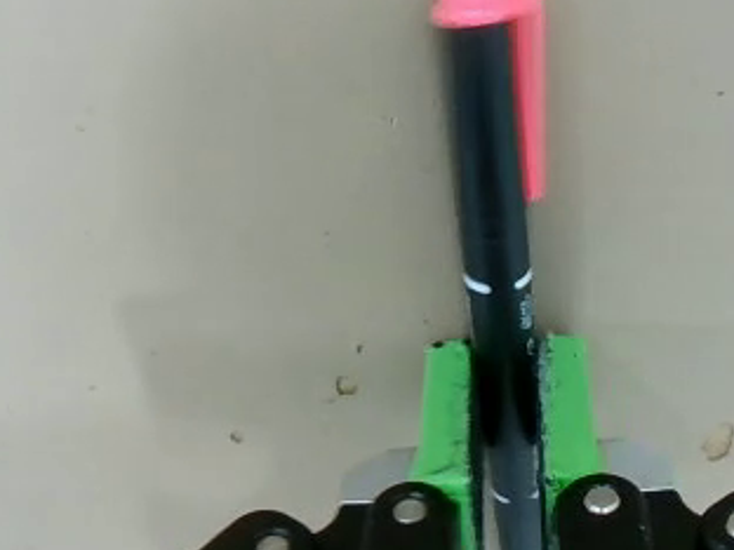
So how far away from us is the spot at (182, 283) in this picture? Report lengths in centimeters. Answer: 14.4 cm
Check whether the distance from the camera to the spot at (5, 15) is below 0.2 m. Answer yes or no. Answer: yes
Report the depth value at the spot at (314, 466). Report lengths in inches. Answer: 6.6 in
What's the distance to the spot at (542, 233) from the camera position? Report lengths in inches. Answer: 5.3 in
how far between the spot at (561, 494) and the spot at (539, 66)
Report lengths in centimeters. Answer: 6.0 cm
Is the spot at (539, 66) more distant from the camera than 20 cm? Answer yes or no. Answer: no
